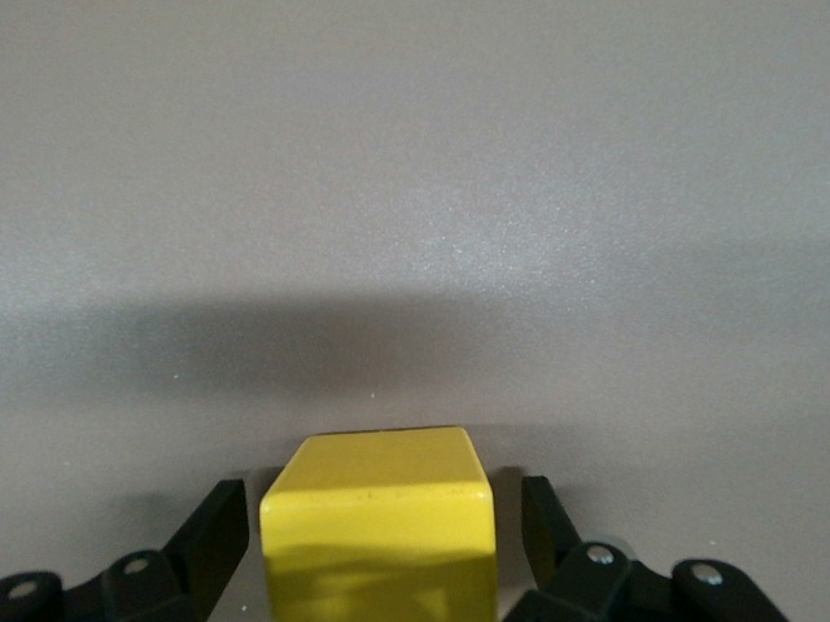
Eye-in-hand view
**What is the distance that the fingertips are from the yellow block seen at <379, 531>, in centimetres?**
5.8 cm

